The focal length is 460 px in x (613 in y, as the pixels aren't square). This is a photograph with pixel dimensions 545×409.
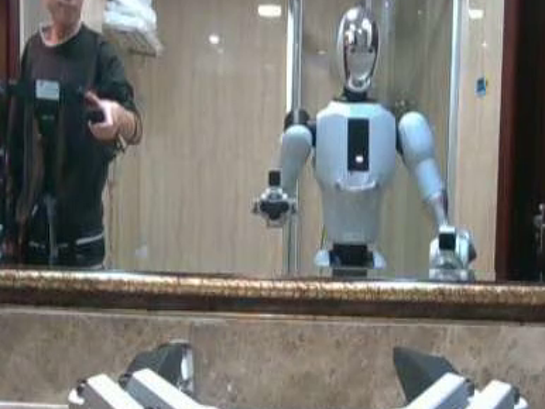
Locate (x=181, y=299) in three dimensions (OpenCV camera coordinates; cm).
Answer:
(-13.9, 11.0, 69.8)

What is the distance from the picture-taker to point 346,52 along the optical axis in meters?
1.365

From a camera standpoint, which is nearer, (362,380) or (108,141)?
(362,380)

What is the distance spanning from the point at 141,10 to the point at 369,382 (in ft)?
7.024

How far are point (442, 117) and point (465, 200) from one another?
37.8 centimetres

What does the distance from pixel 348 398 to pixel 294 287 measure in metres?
0.152

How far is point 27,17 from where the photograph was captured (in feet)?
6.639

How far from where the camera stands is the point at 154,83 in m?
2.377

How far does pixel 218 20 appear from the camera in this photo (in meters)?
2.431

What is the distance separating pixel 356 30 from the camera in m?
1.370

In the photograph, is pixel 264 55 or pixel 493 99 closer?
pixel 493 99

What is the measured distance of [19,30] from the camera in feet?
6.680

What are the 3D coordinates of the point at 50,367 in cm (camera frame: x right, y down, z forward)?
(-34.2, 18.9, 69.4)

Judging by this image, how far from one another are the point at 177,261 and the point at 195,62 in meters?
0.794

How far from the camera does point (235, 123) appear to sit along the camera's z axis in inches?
93.87

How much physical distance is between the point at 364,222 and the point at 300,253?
94.5cm

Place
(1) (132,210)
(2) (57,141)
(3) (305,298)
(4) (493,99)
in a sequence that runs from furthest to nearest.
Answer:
(1) (132,210) → (4) (493,99) → (2) (57,141) → (3) (305,298)

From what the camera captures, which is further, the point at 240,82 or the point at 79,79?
the point at 240,82

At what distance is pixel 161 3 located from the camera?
243.0 cm

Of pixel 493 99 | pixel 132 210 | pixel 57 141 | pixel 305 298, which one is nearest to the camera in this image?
pixel 305 298

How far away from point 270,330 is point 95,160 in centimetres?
90.3

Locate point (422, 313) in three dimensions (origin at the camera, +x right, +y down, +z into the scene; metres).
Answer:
(0.232, 0.127, 0.704)

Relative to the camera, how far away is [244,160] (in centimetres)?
236.3
